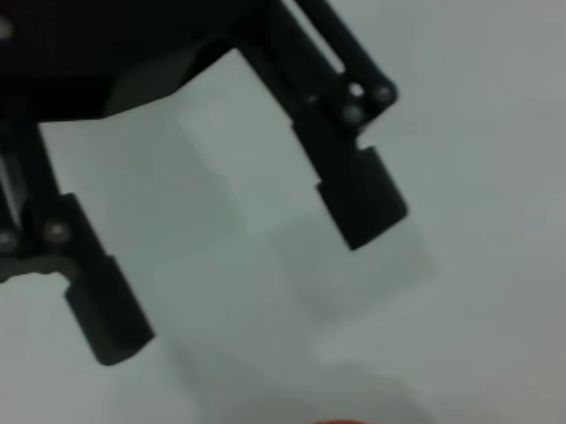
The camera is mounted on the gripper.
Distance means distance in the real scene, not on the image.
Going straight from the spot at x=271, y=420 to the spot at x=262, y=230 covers 4.2 inches.
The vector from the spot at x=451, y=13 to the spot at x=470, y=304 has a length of 9.9 inches.
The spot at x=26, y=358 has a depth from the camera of 14.7 inches.
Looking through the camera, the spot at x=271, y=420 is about 14.2 inches away.
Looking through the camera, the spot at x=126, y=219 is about 17.3 inches away.
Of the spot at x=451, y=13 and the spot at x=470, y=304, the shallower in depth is the spot at x=470, y=304.
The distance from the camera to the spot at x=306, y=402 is 14.5 inches.
